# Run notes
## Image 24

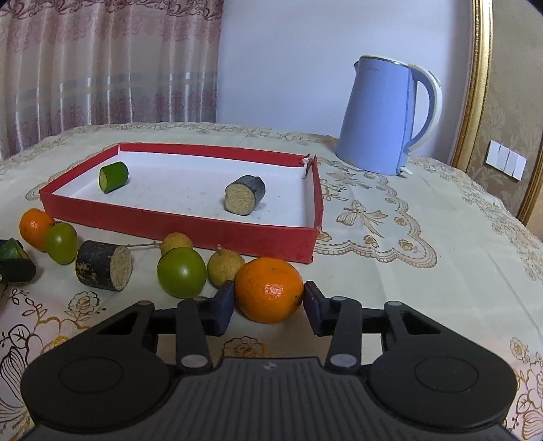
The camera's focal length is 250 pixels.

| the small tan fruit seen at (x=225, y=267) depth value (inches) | 7 |
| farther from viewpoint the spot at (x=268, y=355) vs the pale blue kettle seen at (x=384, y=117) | pale blue kettle seen at (x=384, y=117) |
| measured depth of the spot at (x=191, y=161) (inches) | 14 |
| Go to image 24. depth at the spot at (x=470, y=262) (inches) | 9 |
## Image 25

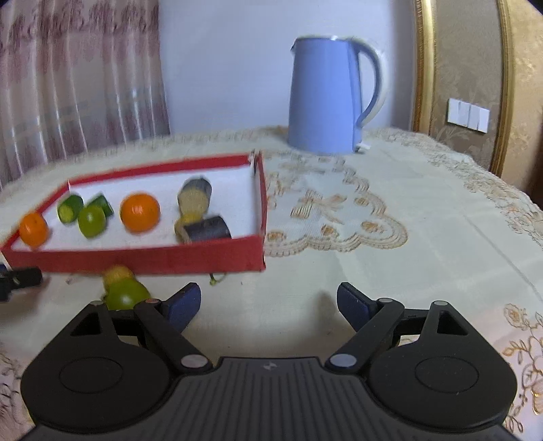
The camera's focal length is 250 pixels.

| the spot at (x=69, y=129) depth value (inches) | 31 |
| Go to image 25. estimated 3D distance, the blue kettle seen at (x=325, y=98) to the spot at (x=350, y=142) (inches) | 4 |
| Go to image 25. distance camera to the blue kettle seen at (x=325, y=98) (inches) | 16 |
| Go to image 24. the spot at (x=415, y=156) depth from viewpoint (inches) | 25 |
